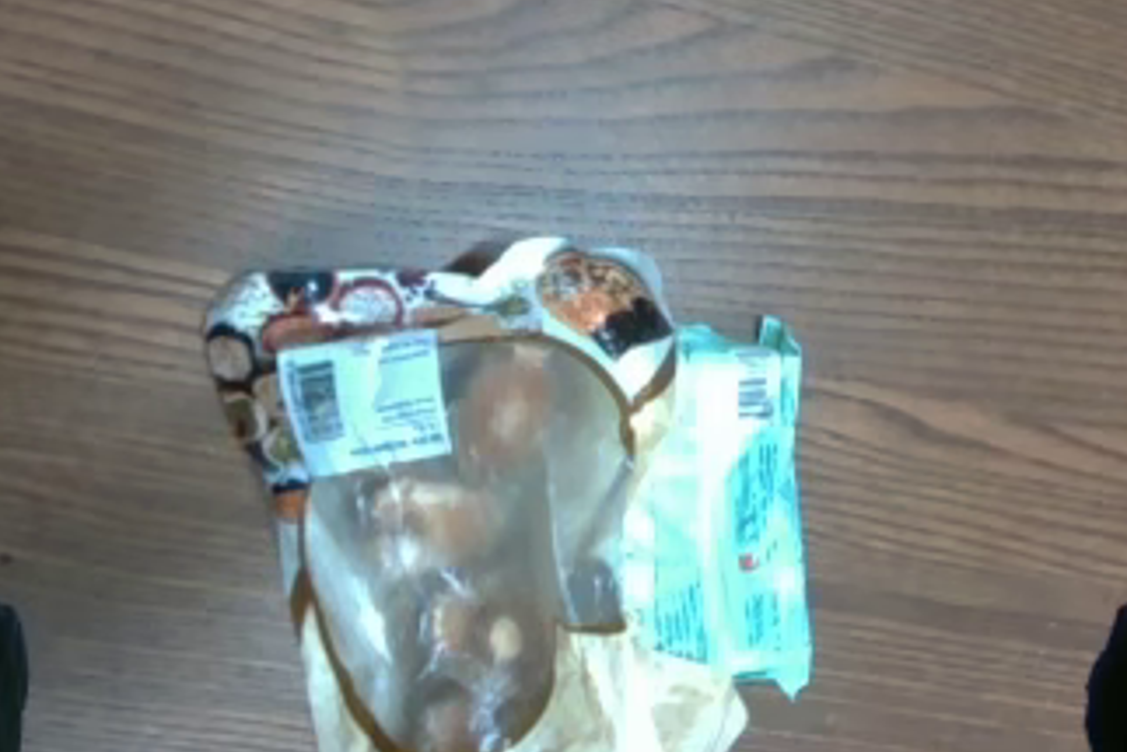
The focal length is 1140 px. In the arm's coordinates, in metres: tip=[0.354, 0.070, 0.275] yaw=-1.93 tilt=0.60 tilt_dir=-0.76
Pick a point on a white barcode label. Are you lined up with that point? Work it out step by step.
White barcode label: at (358, 386)
Spot straight below the gripper: (322, 435)
Error right in the picture ≈ 0.010 m
Error up in the picture ≈ 0.014 m
Picture right, in the arm's axes = (cos(yaw), sin(yaw)) = (cos(-1.93), sin(-1.93)) = (-0.352, -0.936)
Picture up, in the arm's axes = (-sin(yaw), cos(yaw)) = (0.936, -0.352)
Move = error right × picture right + error up × picture up = 0.010 × (-0.352, -0.936) + 0.014 × (0.936, -0.352) = (0.010, -0.014) m
Goal = tip + move = (0.354, 0.070) + (0.010, -0.014) = (0.364, 0.056) m
Length of the move = √(0.010² + (-0.014)²) = 0.017 m
Lined up (within 0.02 m)? 0.017 < 0.02, so yes
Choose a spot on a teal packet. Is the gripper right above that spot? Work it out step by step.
Teal packet: at (708, 543)
Spot straight below the gripper: (322, 435)
Error right in the picture ≈ 0.125 m
Error up in the picture ≈ -0.036 m
Picture right, in the arm's axes = (cos(yaw), sin(yaw)) = (cos(-1.93), sin(-1.93)) = (-0.352, -0.936)
Picture up, in the arm's axes = (-sin(yaw), cos(yaw)) = (0.936, -0.352)
Move = error right × picture right + error up × picture up = 0.125 × (-0.352, -0.936) + (-0.036) × (0.936, -0.352) = (-0.078, -0.104) m
Goal = tip + move = (0.354, 0.070) + (-0.078, -0.104) = (0.276, -0.034) m
Length of the move = √((-0.078)² + (-0.104)²) = 0.130 m
Lined up (within 0.02 m)? 0.130 ≥ 0.02, so no
